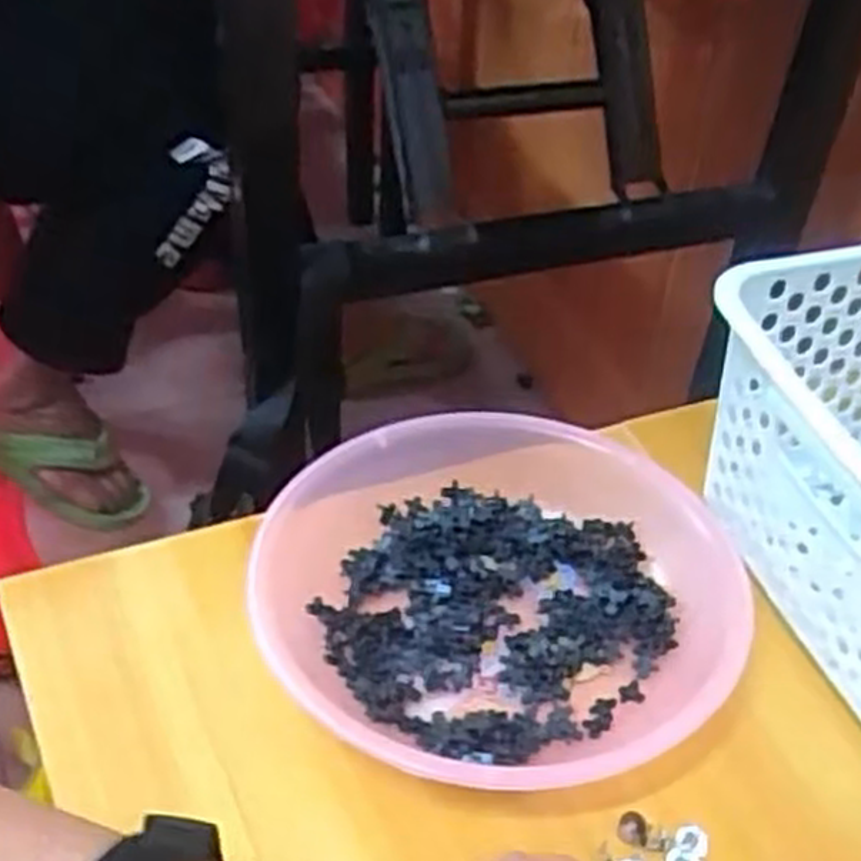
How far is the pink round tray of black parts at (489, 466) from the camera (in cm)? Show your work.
Edges: (246, 602), (754, 602)
Real span ≈ 20.7 cm
Apparent span = 754 - 246 = 508 px
Focal length ≈ 1120 px
Distance from the camera = focal length * real span / apparent span = 1120 * 20.7 / 508 = 45.6 cm
